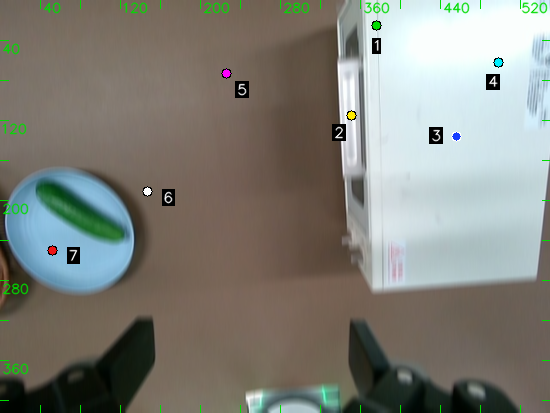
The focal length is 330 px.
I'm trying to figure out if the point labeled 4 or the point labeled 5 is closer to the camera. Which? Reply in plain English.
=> The point labeled 4, I think.
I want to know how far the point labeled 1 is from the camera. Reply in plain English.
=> Maybe 33.4 cm.
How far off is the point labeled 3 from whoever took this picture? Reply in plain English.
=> Around 35.8 cm.
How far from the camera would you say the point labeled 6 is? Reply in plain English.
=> Roughly 57.7 cm from the viewpoint.
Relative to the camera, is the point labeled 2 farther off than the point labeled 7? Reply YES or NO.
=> NO.
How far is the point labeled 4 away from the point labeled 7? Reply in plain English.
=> Roughly 72.6 cm.
